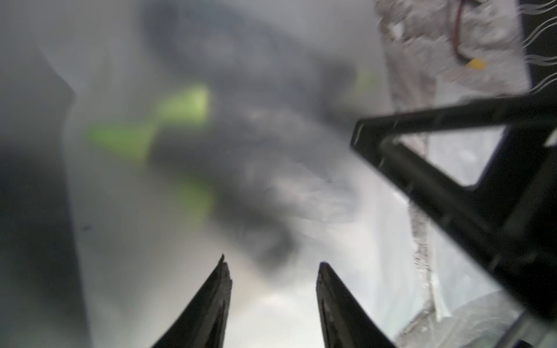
[request] What distance is the spot at pixel 72,302 from the camera at? A rough figure will do.
[reply] 105 mm
[request] What distance is the spot at pixel 207,181 from the camera at? A rough figure will do.
[reply] 131 mm
[request] What distance is the spot at pixel 56,159 from the camera at? A rough figure will do.
[reply] 103 mm
[request] What distance is the spot at pixel 503,61 from the camera at? A rough figure will do.
[reply] 279 mm
[request] What distance is the spot at pixel 280,279 from the camera at? A rough figure will do.
[reply] 149 mm
[request] What distance is the spot at pixel 422,100 from the camera at? A rough figure will do.
[reply] 213 mm
